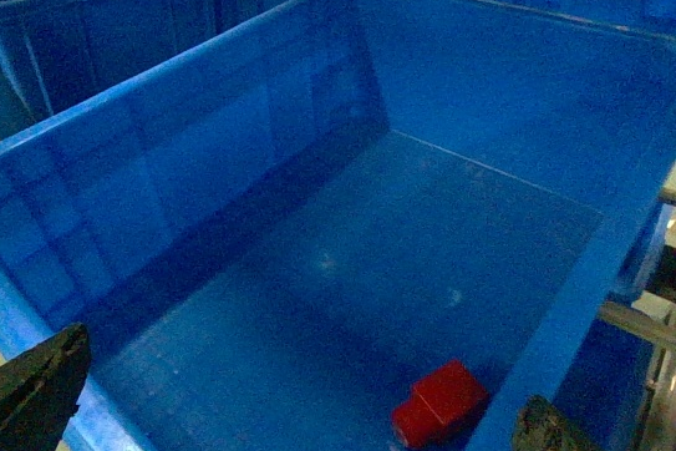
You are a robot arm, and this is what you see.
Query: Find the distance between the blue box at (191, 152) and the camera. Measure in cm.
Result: 43.0cm
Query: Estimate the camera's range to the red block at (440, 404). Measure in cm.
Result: 31.1cm
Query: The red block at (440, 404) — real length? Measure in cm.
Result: 6.3cm
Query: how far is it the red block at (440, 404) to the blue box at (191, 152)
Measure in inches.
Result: 10.8in
